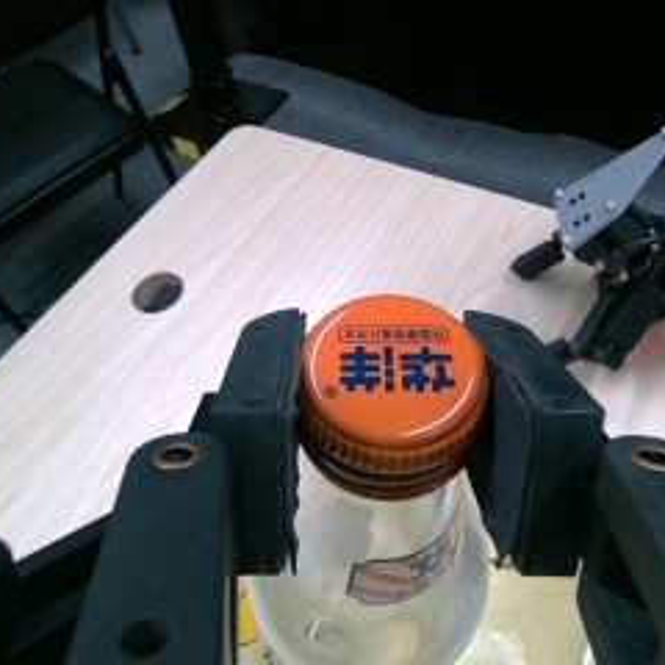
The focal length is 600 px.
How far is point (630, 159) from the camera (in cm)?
37.8
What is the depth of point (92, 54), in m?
1.956
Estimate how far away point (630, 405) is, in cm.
44.1
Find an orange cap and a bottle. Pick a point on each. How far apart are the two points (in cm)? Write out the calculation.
Orange cap: pixel (394, 367), depth ~ 9.0 cm
Bottle: pixel (394, 439), depth ~ 8.1 cm
Difference in the image plane ~ 0.9 cm
Depth difference = 9.0 - 8.1 = 0.9 cm
Straight-line distance = sqrt(difference in the image plane**2 + depth difference**2) = sqrt(0.9**2 + 0.9**2) = 1.3 cm
